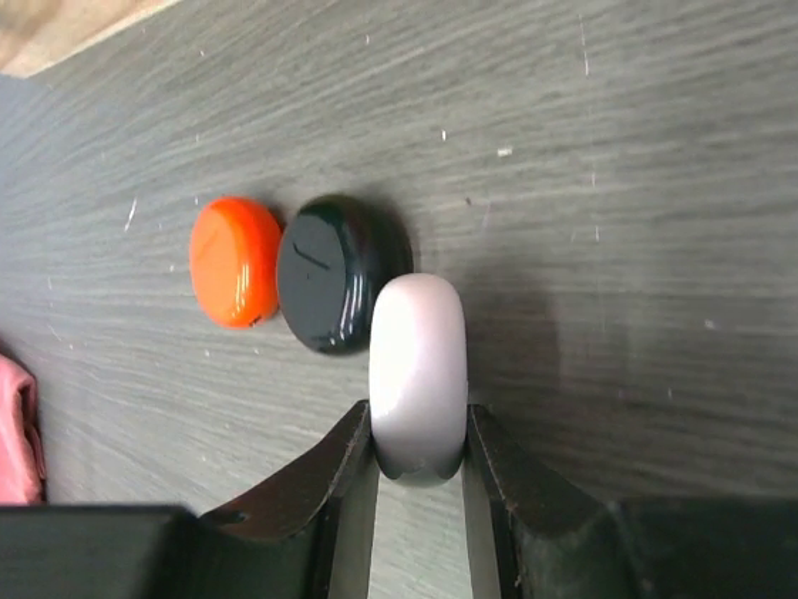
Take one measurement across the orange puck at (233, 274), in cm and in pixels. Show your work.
Physical size ≈ 4.6 cm
Endpoints: (231, 326), (237, 198)
Apparent size = √((237 − 231)² + (326 − 198)²) = 128 px
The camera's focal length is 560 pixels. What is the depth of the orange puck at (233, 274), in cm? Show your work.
Distance from the camera = focal length × physical size / apparent size = 560 × 4.6 / 128 = 20.1 cm
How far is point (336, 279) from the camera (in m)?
0.16
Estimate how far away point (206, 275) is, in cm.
21.2
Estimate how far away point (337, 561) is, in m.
0.08
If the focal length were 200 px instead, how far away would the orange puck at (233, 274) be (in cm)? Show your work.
Distance from the camera = focal length × physical size / apparent size = 200 × 4.6 / 128 = 7.2 cm
